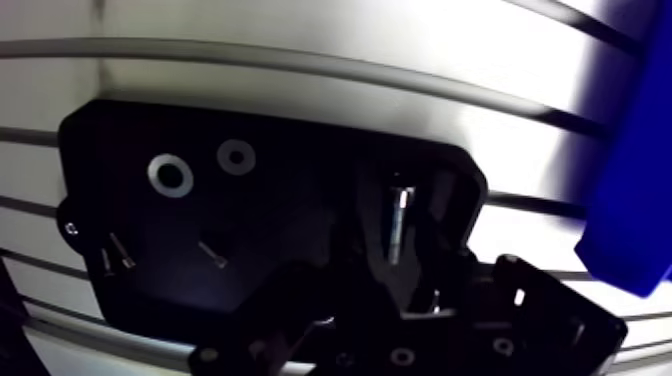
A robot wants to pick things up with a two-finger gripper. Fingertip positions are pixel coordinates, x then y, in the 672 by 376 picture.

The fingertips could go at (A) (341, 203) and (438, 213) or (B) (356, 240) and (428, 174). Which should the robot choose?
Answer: A

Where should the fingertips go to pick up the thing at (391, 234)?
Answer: [[366, 211], [416, 214]]

